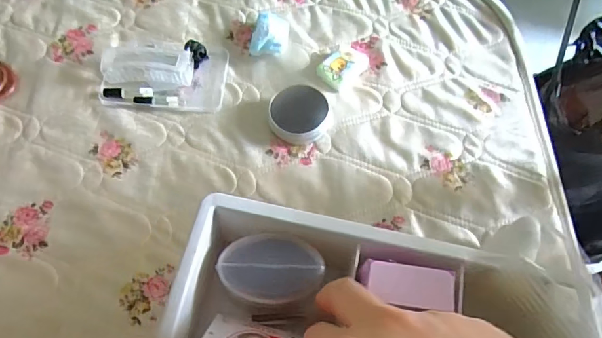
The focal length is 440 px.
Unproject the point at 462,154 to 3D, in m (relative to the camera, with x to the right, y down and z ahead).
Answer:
(0.215, -0.018, 0.612)

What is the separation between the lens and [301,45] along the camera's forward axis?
69.5 cm

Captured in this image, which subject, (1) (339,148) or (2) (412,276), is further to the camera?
(1) (339,148)

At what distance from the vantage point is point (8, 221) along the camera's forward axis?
0.533 metres

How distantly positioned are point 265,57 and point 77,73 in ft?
0.921

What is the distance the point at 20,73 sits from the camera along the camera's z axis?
0.652 meters

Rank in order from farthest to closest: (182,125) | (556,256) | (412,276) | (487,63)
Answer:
1. (487,63)
2. (182,125)
3. (556,256)
4. (412,276)

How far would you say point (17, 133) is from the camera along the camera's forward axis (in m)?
0.601

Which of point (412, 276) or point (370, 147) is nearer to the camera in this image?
point (412, 276)

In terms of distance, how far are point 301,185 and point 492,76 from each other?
33.5 cm

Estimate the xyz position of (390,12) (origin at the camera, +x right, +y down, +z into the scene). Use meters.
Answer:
(0.140, -0.247, 0.737)

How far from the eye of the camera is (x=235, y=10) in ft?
2.366

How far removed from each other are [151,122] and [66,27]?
0.792 ft

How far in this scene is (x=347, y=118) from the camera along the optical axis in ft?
2.075

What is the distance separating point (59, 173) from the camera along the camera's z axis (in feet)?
1.869

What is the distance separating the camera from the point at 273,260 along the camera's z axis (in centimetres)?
27.0

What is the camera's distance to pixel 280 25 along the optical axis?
2.262 feet

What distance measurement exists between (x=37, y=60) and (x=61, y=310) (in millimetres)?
395

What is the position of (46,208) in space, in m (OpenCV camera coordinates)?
(-0.324, 0.051, 0.545)

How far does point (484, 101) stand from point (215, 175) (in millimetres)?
392

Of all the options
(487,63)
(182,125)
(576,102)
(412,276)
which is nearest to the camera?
(412,276)
